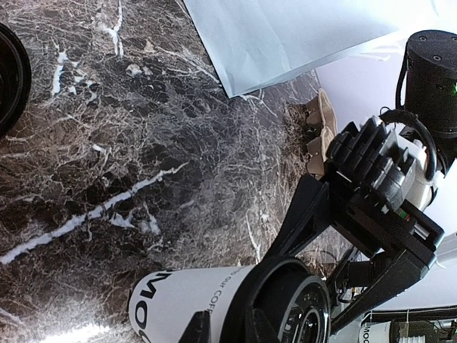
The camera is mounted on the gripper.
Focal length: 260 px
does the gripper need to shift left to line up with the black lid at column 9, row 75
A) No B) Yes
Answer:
B
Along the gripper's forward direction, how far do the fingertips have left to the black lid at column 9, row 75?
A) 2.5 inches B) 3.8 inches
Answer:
A
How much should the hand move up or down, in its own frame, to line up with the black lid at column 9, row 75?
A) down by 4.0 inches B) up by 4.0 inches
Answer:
B
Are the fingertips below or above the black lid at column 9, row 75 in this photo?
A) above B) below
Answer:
B
